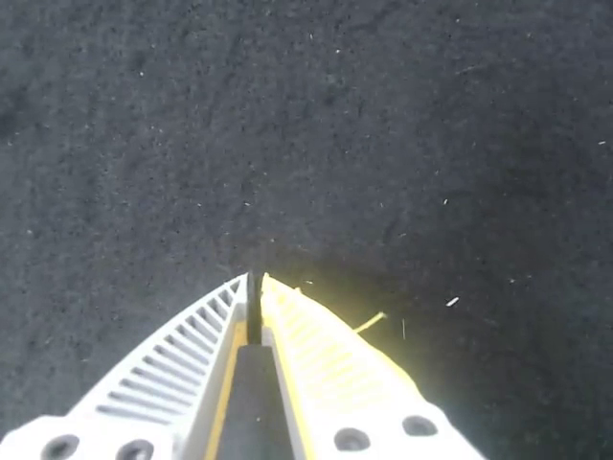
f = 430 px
depth at pixel column 294, row 115 ... 0.150 m
larger camera distance pixel column 84, row 393 or pixel column 321, row 371 ... Pixel column 84, row 393
pixel column 61, row 288 distance from lens ... 0.141 m
pixel column 273, row 418 camera range ... 0.132 m
depth to pixel column 202, row 177 ... 0.146 m
measured depth of pixel column 187, row 157 ... 0.148 m
